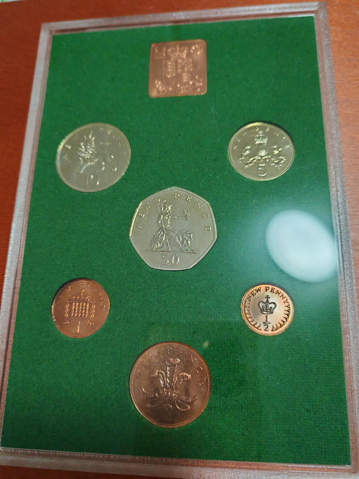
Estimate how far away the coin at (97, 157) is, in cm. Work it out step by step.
Edge pixels: (56, 157), (130, 157)
Actual size ≈ 2.8 cm
Size in pixels = 130 - 56 = 74 px
Focal length ≈ 370 px
Distance from the camera = focal length * actual size / size in pixels = 370 * 2.8 / 74 = 14.0 cm
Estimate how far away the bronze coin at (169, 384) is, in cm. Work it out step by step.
Edge pixels: (170, 341), (169, 428)
Actual size ≈ 2.8 cm
Size in pixels = sqrt((170 - 169)^2 + (428 - 341)^2) = 87 px
Distance from the camera = focal length * actual size / size in pixels = 370 * 2.8 / 87 = 11.9 cm
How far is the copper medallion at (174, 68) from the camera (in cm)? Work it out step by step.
Edge pixels: (148, 68), (206, 68)
Actual size ≈ 2.3 cm
Size in pixels = 206 - 148 = 58 px
Distance from the camera = focal length * actual size / size in pixels = 370 * 2.3 / 58 = 14.7 cm
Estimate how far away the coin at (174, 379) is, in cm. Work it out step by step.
Edge pixels: (170, 341), (170, 428)
Actual size ≈ 2.8 cm
Size in pixels = 428 - 341 = 87 px
Distance from the camera = focal length * actual size / size in pixels = 370 * 2.8 / 87 = 11.9 cm
